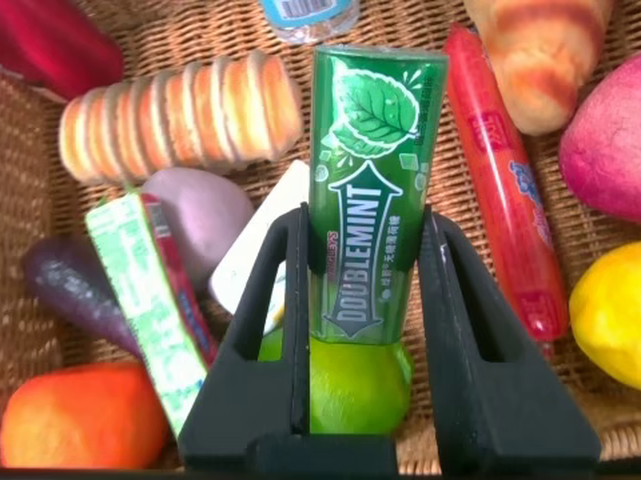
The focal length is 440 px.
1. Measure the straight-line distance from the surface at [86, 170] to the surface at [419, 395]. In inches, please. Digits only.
8.9
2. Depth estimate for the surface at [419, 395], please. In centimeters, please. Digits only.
22.3
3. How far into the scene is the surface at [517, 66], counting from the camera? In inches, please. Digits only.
7.8
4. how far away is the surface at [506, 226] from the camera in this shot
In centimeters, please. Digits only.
20.4
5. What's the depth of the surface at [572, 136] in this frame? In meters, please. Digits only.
0.185
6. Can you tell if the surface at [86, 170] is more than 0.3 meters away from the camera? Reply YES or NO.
NO.
